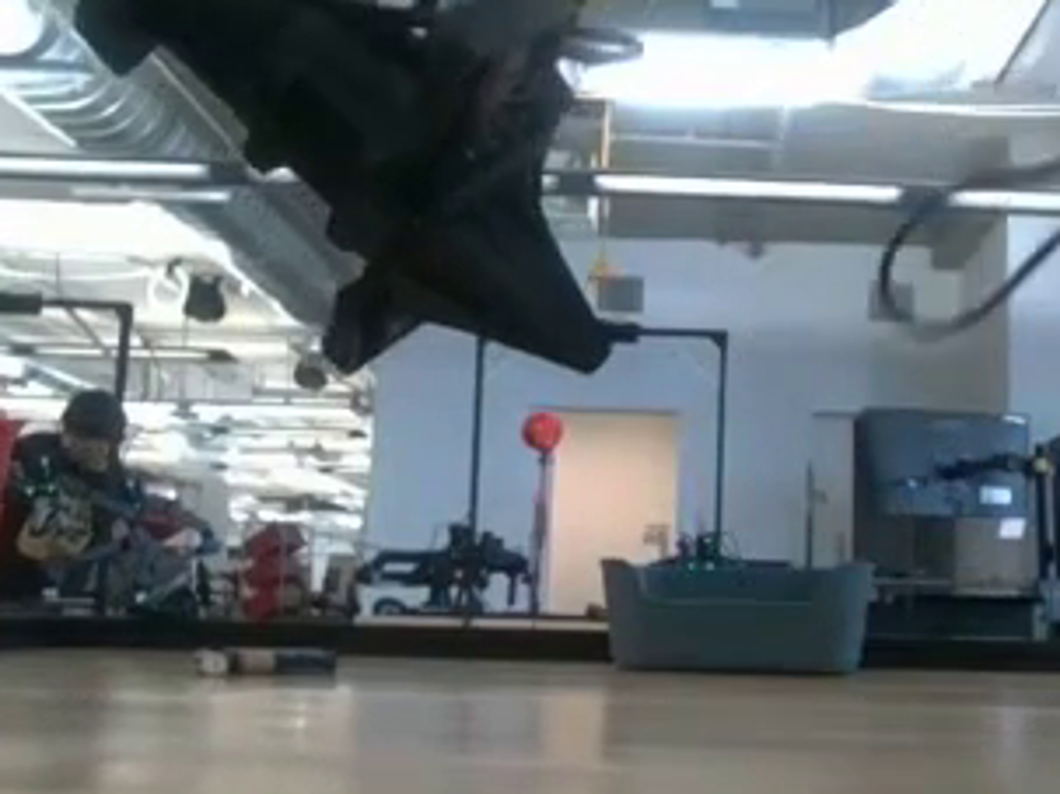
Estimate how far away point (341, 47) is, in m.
0.394
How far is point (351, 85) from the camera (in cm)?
39.1
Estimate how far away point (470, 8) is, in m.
0.337
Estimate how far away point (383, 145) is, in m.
0.389
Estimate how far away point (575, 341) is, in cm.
41.1
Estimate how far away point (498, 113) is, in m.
0.404
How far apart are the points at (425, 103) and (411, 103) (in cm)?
0.6
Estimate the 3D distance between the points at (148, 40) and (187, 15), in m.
0.039
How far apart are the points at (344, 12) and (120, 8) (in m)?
0.076
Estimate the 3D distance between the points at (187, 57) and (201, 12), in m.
0.020
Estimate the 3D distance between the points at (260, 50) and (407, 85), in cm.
8.0
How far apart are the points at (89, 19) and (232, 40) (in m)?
0.052
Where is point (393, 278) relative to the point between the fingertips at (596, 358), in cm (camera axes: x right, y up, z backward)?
-7.6, 3.0, -0.4
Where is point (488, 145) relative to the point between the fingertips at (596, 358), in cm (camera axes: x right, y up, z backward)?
-3.5, 7.0, 2.9
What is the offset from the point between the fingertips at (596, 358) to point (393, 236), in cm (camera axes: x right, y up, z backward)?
-7.3, 4.4, 0.5
